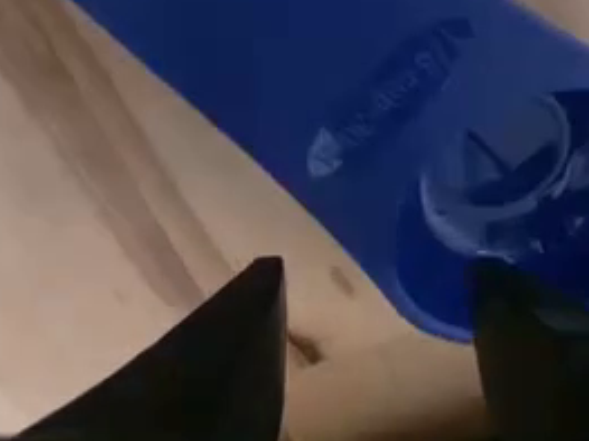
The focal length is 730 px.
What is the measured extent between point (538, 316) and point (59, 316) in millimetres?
93

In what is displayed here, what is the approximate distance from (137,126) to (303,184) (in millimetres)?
33

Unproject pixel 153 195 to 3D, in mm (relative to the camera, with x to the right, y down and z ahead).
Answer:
(-24, -4, 127)

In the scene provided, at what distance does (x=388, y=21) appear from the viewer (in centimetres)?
9.1

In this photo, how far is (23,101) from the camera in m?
0.111

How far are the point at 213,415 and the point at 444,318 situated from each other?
0.065 m

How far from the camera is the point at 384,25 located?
91 mm

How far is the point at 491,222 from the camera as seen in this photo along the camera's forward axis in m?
0.120

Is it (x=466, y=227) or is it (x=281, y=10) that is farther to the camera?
(x=466, y=227)

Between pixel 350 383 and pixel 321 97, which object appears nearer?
pixel 321 97

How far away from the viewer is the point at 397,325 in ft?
0.529

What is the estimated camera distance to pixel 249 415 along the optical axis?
7.4 cm

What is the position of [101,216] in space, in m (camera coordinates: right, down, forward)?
(-0.033, -0.001, 0.128)

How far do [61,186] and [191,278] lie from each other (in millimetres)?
32

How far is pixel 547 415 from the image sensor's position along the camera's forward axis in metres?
0.080

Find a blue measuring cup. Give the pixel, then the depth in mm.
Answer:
[348, 21], 91 mm

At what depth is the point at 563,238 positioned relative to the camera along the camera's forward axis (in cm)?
12.1

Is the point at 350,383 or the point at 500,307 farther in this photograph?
the point at 350,383
